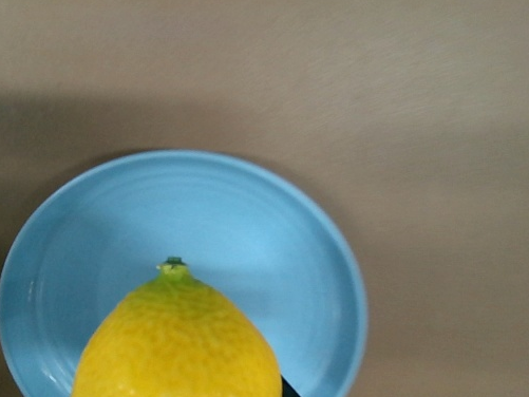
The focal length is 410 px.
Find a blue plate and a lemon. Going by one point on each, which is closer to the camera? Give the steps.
Blue plate: pixel (251, 237), depth ≈ 22.2 cm
Lemon: pixel (176, 395), depth ≈ 9.3 cm
Compare the depths: 9.3 < 22.2
Closer to the camera: lemon
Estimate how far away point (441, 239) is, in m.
0.231
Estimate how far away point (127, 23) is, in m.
0.202
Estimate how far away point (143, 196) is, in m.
0.213
